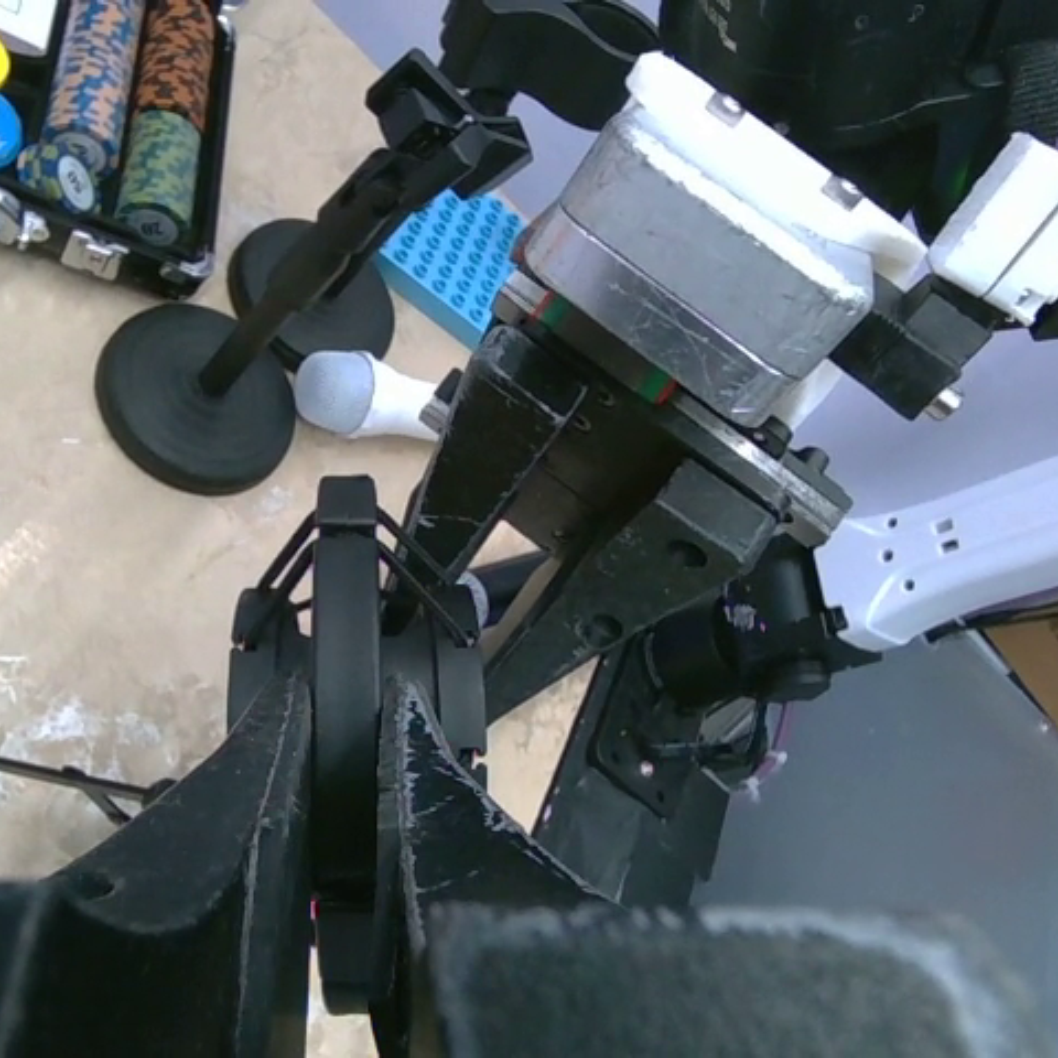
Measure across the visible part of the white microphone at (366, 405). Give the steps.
Real size ≈ 4.4 cm
Opposite edges: (366, 435), (368, 356)
Apparent size = √((368 - 366)² + (435 - 356)²) = 79 px
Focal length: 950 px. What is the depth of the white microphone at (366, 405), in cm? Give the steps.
Depth = focal length · real size / apparent size = 950 · 4.4 / 79 = 52.9 cm
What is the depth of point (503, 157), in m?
0.38
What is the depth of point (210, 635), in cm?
46.8
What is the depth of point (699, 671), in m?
0.59
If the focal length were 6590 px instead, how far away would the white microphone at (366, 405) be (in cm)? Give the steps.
Depth = focal length · real size / apparent size = 6590 · 4.4 / 79 = 367.0 cm
